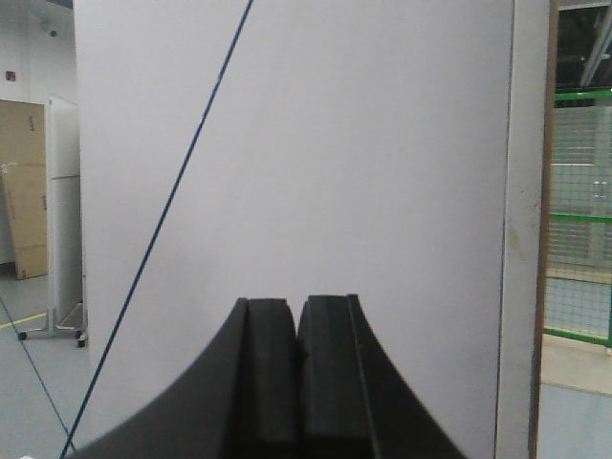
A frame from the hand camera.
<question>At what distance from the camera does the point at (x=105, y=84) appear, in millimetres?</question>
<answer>680 millimeters</answer>
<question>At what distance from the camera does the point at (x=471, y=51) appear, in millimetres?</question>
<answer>484 millimeters</answer>
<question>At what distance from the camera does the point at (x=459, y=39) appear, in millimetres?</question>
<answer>486 millimeters</answer>
